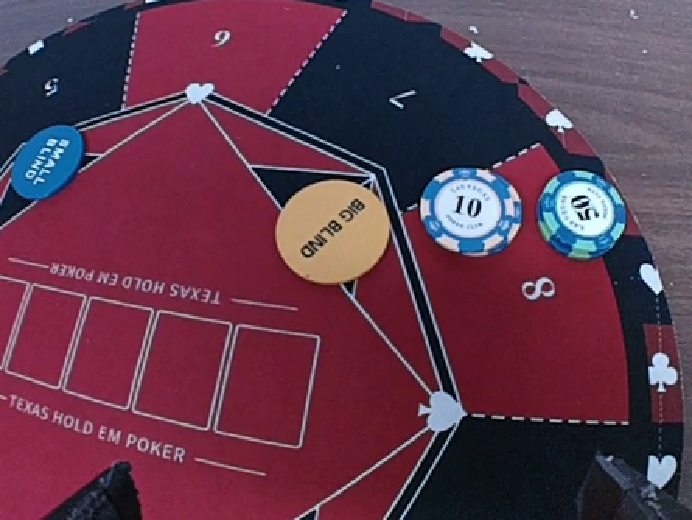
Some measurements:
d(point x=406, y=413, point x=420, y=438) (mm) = 11
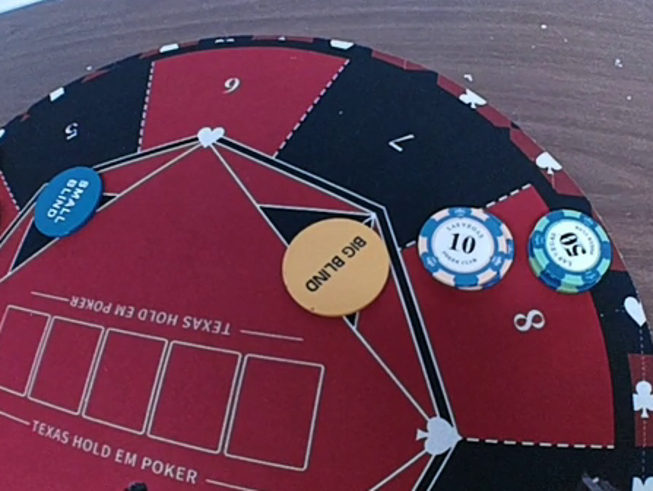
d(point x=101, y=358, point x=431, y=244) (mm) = 165
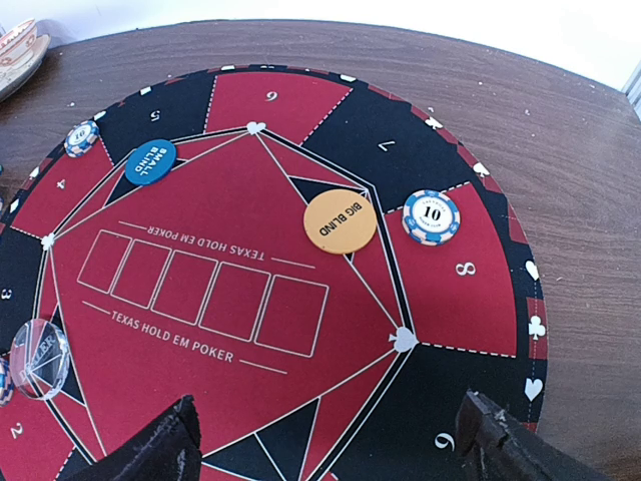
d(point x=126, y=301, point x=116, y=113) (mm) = 212
